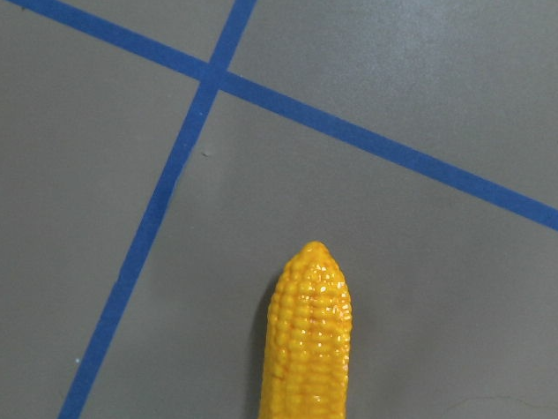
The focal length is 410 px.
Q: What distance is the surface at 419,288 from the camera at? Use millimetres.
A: 205
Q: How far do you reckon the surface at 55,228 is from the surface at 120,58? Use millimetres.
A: 91
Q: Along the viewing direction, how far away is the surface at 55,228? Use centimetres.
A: 20.5
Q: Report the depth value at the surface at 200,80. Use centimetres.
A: 20.3
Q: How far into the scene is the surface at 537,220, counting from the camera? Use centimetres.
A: 20.4
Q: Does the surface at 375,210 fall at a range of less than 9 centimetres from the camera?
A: No
